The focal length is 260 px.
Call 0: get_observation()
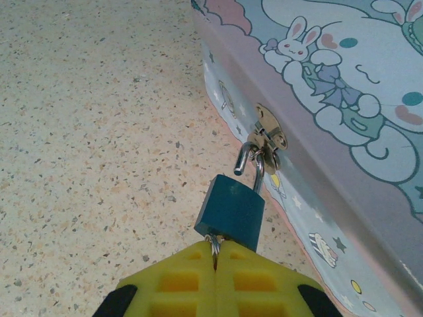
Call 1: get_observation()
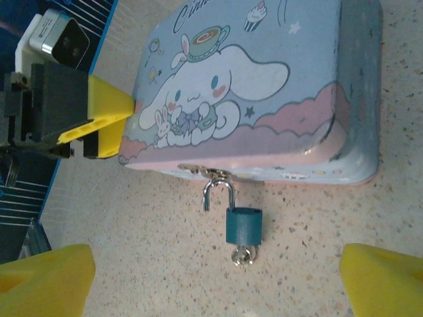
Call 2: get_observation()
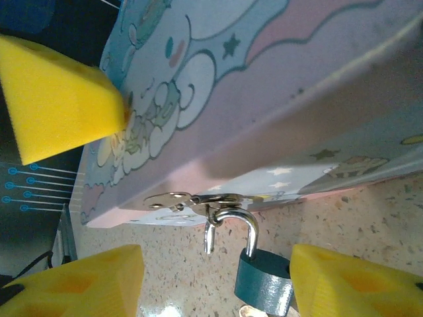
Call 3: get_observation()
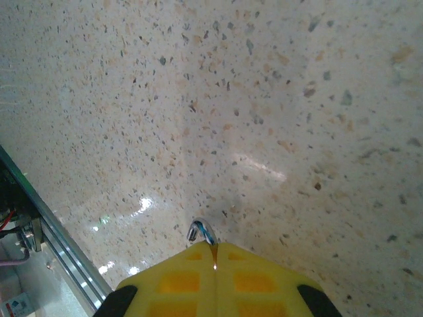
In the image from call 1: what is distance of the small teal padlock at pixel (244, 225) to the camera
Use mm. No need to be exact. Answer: Roughly 170 mm.
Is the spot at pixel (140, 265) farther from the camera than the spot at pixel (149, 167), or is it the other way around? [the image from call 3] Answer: Looks like the spot at pixel (140, 265).
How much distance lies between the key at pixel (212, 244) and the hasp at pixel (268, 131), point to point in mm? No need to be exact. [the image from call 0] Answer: About 51 mm apart.
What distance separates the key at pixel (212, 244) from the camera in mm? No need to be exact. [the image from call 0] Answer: I'd estimate 88 mm.
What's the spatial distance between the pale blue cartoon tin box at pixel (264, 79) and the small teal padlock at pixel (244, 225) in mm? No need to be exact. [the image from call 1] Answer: Roughly 95 mm in a straight line.
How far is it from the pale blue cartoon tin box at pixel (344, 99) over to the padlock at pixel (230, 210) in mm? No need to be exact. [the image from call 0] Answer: About 58 mm.
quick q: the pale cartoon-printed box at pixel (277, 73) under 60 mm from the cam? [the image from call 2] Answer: yes
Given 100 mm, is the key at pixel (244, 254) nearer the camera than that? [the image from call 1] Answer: no
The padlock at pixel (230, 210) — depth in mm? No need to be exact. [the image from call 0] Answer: Its depth is about 97 mm.
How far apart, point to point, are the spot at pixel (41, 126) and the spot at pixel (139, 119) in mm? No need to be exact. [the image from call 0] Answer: roughly 73 mm
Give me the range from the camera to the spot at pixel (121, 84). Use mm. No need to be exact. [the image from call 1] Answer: Roughly 465 mm from the viewpoint.
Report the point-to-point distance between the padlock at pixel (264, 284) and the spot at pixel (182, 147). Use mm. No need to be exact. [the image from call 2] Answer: Close to 69 mm.
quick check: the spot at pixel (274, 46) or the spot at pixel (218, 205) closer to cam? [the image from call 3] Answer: The spot at pixel (274, 46) is nearer the lens.
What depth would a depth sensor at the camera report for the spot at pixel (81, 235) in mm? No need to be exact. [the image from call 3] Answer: 233 mm, roughly.
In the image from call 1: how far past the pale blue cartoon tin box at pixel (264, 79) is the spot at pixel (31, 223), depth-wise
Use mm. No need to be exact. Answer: Estimated 548 mm.
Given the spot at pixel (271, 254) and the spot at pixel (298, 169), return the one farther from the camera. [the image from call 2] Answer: The spot at pixel (271, 254) lies farther out.
